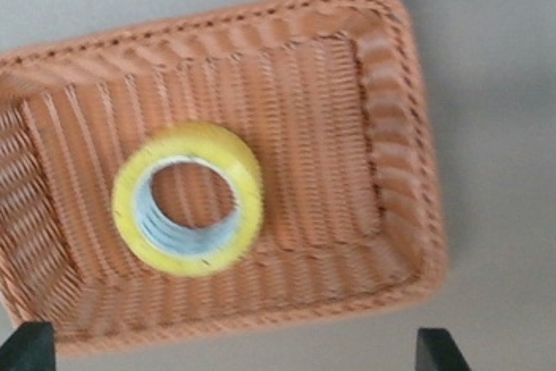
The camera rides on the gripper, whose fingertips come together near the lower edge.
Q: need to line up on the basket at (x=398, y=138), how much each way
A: 4.0 in right, 1.1 in up
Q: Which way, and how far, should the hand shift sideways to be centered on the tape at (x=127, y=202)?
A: 4.0 in left
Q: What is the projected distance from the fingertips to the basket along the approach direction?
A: ~11.8 in
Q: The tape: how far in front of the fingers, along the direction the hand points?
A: ~11.7 in
